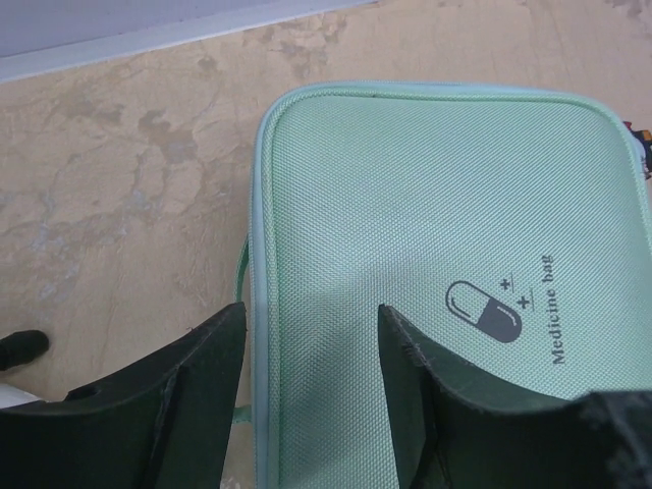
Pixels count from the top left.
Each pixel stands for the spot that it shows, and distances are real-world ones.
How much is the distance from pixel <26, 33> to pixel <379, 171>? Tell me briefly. Around 27.8 cm.
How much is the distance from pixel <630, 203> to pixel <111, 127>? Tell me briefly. Around 33.3 cm.
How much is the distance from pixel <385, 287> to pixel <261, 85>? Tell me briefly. Around 21.0 cm.
